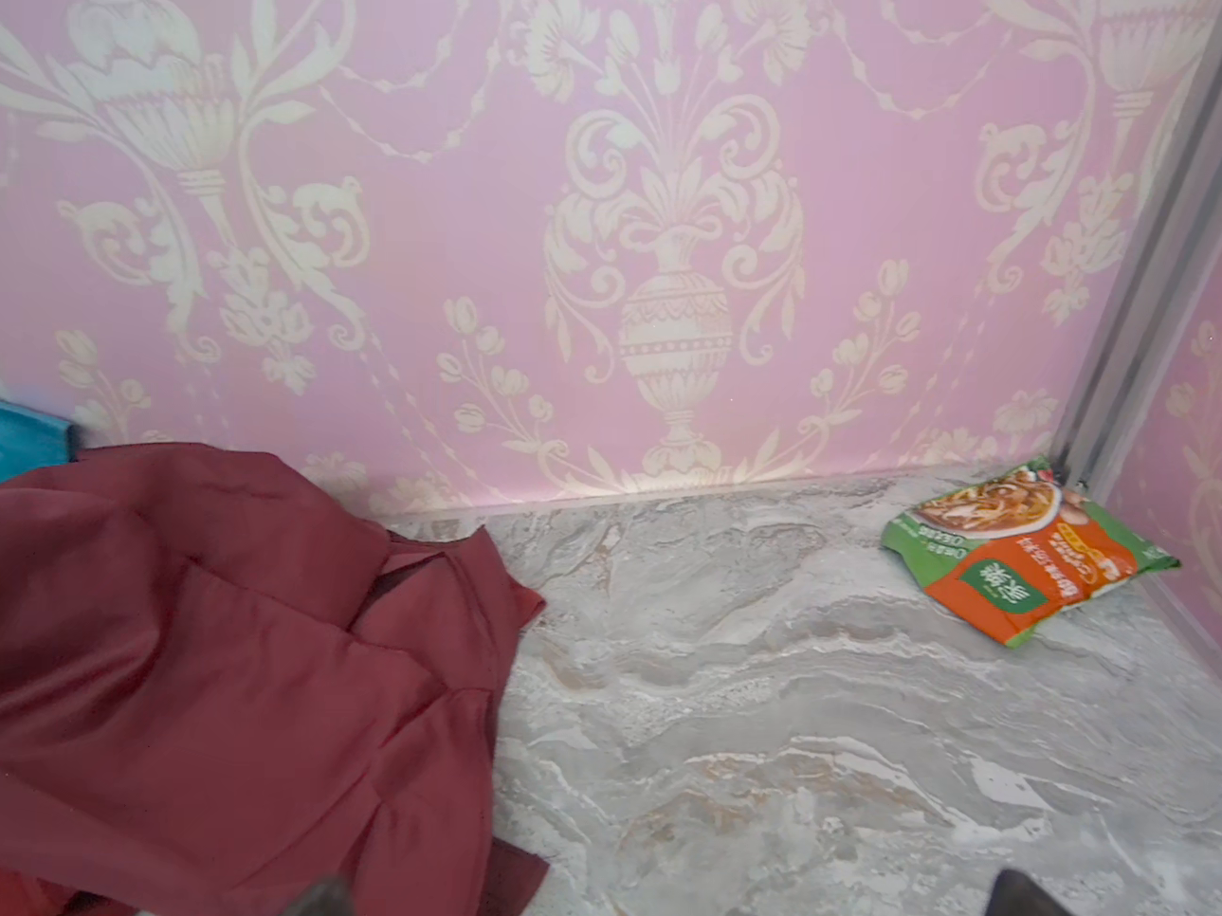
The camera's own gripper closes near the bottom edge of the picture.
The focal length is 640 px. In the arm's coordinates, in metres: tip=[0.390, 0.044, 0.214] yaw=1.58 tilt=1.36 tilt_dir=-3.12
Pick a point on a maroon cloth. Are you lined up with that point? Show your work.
Maroon cloth: pixel (226, 669)
Where the gripper would land if it went straight down: below the picture
Gap right in the picture: about -0.219 m
Gap up in the picture: about 0.167 m
Picture right, in the arm's axes = (cos(yaw), sin(yaw)) = (cos(1.58), sin(1.58)) = (-0.009, 1.000)
Picture up, in the arm's axes = (-sin(yaw), cos(yaw)) = (-1.000, -0.009)
Move = gap right * picture right + gap up * picture up = -0.219 * (-0.009, 1.000) + 0.167 * (-1.000, -0.009) = (-0.165, -0.221) m
Goal = tip + move = (0.390, 0.044) + (-0.165, -0.221) = (0.225, -0.177) m
Distance to move = sqrt((-0.165)^2 + (-0.221)^2) = 0.276 m
Lined up (within 0.02 m)? 0.276 >= 0.02, so no
